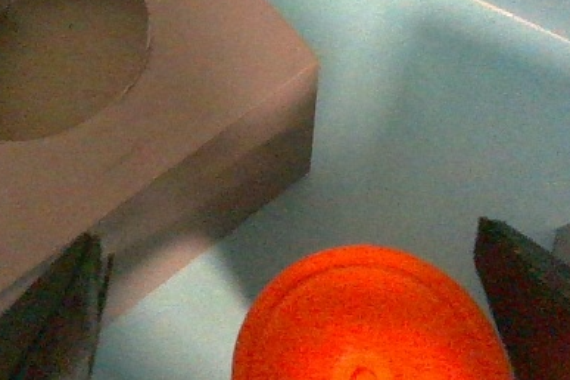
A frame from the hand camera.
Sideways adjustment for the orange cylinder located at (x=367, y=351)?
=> right 1.6 centimetres
